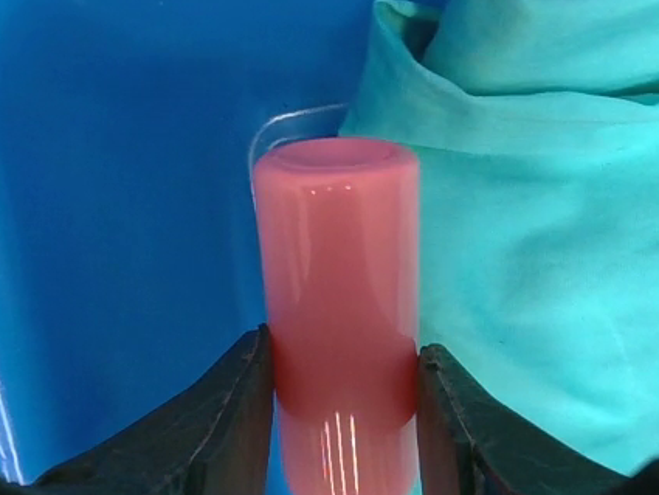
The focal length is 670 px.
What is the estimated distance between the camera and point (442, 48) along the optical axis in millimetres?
146

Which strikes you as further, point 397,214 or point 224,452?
point 397,214

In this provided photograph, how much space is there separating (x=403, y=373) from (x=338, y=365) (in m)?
0.015

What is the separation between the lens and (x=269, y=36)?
16.9 centimetres

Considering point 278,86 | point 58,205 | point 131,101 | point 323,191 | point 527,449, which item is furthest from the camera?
point 278,86

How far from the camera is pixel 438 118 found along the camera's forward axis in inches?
6.03

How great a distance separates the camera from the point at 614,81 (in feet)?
0.477

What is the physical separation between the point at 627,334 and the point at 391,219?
8.4 cm

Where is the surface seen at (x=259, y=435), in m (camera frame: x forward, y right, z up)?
(0.117, -0.012, -0.033)

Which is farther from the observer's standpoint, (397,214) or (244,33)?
(244,33)

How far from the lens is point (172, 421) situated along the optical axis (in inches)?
3.70

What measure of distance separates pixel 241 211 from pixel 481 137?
0.105 metres

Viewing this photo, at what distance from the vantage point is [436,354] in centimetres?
12.9

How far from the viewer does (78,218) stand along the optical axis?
145 millimetres

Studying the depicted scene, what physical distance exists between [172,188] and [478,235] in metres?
0.087

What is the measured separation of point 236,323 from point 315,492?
9.7cm

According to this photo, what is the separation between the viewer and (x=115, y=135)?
160 millimetres

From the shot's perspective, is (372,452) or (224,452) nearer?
(224,452)

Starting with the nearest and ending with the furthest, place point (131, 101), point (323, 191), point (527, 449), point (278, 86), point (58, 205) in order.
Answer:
point (527, 449) → point (323, 191) → point (58, 205) → point (131, 101) → point (278, 86)

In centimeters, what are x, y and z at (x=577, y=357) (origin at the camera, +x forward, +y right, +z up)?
(16.9, 6.4, -2.8)

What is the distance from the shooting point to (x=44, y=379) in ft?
0.423

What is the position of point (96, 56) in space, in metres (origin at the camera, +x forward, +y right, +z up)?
(0.141, -0.047, 0.039)

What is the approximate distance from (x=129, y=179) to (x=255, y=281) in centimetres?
8.1
